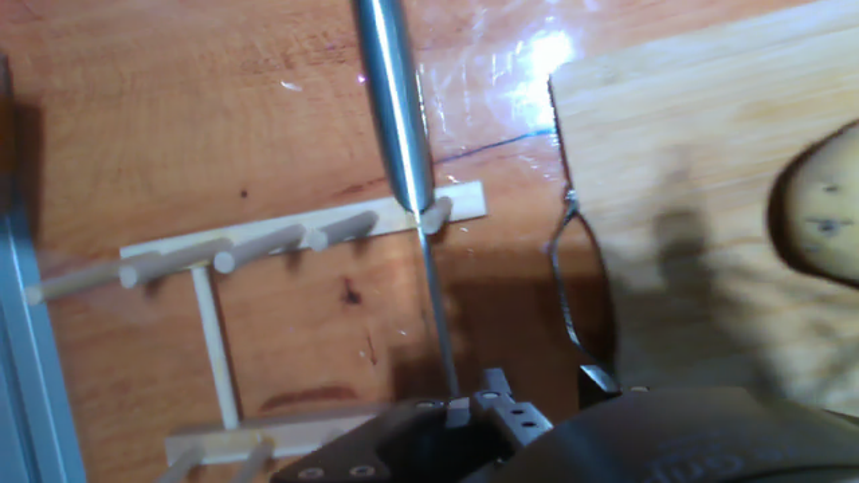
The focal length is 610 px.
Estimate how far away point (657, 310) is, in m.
0.325
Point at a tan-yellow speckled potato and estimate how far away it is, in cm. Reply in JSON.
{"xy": [822, 189], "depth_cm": 27.0}
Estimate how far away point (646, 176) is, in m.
0.318
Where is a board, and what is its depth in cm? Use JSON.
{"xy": [693, 112], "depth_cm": 31.3}
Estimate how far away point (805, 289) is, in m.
0.316
